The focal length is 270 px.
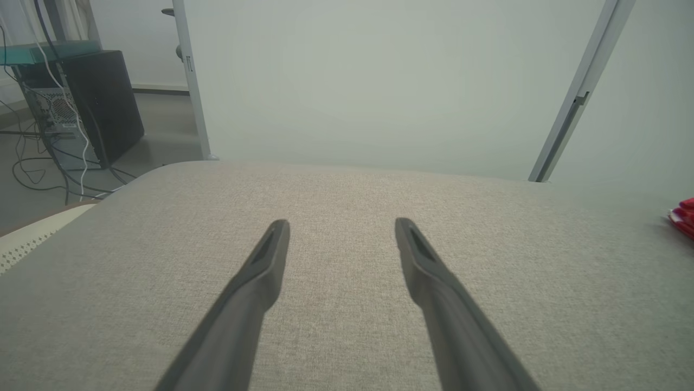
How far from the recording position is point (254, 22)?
2.000 ft

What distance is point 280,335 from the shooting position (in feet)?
0.668

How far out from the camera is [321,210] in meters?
0.340

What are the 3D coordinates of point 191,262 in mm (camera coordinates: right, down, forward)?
(-154, 54, 258)

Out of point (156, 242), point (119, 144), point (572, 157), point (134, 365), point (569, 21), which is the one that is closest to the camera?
point (134, 365)

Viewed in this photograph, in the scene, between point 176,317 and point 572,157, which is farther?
point 572,157

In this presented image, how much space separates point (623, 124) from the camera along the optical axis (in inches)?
27.73

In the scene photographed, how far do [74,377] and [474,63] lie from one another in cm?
83.1

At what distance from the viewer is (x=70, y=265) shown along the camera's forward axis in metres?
0.251

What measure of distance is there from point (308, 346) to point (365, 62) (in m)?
0.641

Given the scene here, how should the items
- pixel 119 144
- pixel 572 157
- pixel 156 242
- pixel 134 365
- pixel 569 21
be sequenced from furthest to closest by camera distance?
1. pixel 119 144
2. pixel 572 157
3. pixel 569 21
4. pixel 156 242
5. pixel 134 365

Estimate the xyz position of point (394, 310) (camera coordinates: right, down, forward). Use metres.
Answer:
(0.040, 0.089, 0.227)

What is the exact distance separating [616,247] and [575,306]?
14.9 cm

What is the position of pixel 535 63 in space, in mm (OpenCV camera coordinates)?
(463, -356, 631)

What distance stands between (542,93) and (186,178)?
2.763 ft

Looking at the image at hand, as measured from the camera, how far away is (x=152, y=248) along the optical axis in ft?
0.893

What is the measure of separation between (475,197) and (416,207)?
106mm

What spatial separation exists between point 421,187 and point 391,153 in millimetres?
371

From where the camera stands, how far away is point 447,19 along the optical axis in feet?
1.916

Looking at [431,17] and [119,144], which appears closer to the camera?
[431,17]

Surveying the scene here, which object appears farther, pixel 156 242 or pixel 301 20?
pixel 301 20

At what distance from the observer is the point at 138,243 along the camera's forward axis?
0.916 feet

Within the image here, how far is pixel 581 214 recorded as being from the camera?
379mm
